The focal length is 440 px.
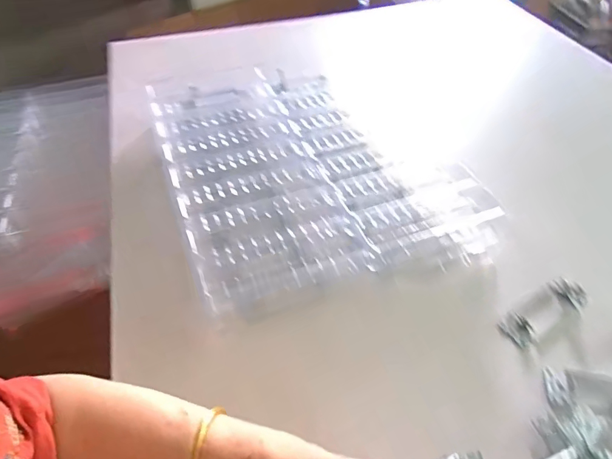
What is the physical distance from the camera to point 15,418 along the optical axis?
0.301 meters

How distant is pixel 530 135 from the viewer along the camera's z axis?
3.340ft

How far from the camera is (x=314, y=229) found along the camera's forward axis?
49.1cm

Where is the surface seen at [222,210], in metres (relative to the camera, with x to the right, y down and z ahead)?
(-0.097, -0.022, 0.513)

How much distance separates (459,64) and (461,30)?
75 millimetres

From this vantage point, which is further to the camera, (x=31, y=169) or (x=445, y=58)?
(x=445, y=58)

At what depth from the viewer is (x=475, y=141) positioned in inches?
43.00

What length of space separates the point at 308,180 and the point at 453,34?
2.241 ft

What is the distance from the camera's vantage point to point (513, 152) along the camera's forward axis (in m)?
1.053

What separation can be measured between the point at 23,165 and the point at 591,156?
111.0 cm

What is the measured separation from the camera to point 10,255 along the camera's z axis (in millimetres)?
645

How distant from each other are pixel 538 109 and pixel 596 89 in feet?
0.379

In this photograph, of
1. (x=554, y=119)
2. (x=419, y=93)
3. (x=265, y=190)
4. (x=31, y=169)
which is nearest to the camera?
(x=265, y=190)

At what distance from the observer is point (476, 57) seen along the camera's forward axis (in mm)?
1009

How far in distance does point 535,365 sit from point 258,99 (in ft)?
1.648

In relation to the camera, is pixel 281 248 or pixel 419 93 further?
pixel 419 93

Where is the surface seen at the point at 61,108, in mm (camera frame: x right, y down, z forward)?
(-460, -227, 832)

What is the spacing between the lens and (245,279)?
448 millimetres

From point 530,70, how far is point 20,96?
1048 mm

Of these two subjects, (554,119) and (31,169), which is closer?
(31,169)

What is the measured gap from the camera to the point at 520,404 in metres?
0.393

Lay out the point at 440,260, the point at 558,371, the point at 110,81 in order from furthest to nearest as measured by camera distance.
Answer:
1. the point at 110,81
2. the point at 440,260
3. the point at 558,371

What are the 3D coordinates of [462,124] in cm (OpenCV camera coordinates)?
(38.9, -26.0, 109.5)
